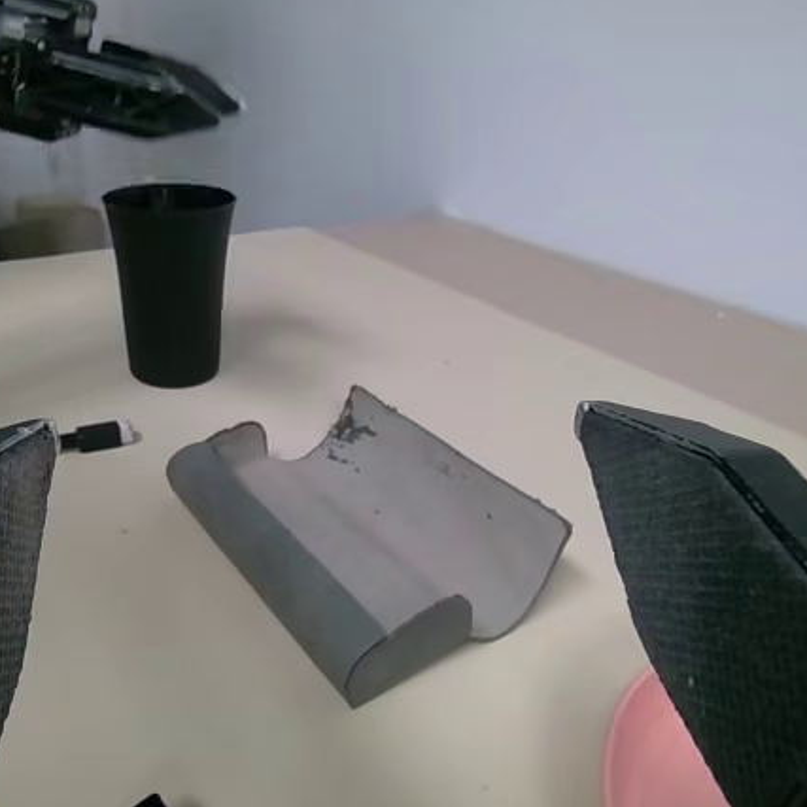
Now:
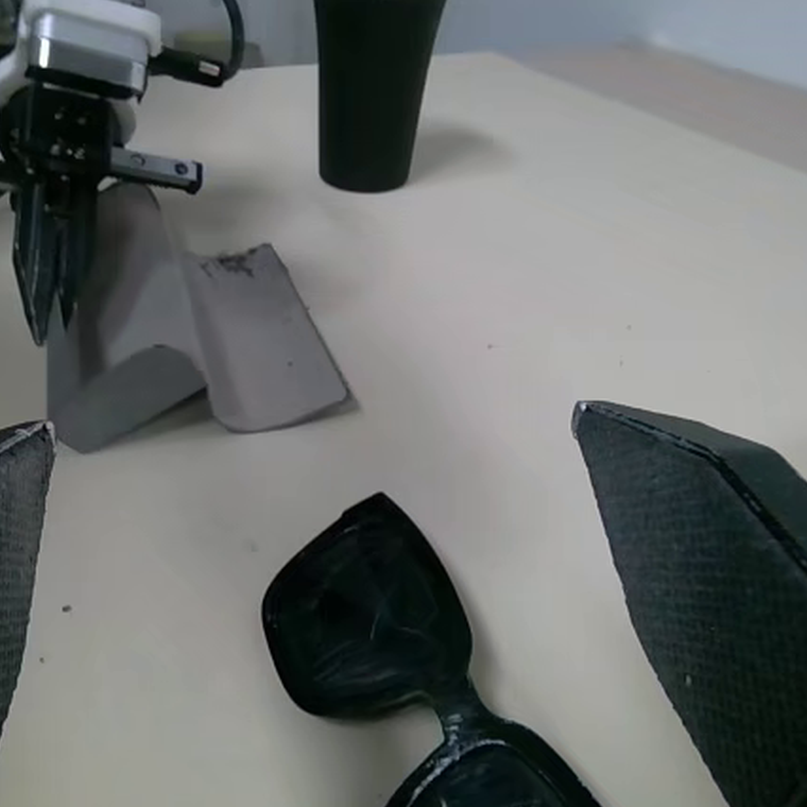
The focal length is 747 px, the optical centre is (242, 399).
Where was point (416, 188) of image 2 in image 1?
[232, 374]
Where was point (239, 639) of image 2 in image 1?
out of view
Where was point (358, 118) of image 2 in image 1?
[160, 321]
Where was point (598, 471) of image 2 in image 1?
on the gripper
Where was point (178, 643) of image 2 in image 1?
out of view
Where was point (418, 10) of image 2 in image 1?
[207, 221]
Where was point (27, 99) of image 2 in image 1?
moved
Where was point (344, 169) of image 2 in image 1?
[154, 369]
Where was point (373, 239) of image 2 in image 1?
[183, 443]
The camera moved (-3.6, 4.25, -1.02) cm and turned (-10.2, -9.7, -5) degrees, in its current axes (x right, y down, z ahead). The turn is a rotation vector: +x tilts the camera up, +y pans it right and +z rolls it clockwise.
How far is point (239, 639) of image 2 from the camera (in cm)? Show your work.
Match in image 1: out of view, so can't triangulate
Estimated depth: about 21.8 cm
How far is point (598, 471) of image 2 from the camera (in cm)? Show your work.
Match in image 1: it moves with the camera, so can't triangulate
Estimated depth: about 9.5 cm
